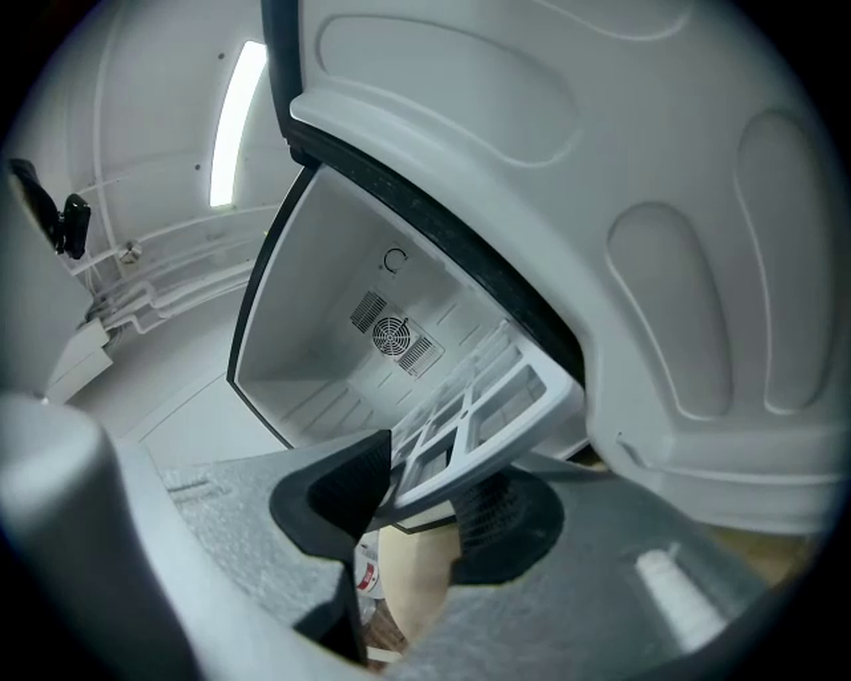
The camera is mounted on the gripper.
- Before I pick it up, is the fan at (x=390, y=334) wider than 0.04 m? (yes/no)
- yes
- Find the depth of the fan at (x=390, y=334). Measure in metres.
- 0.412 m
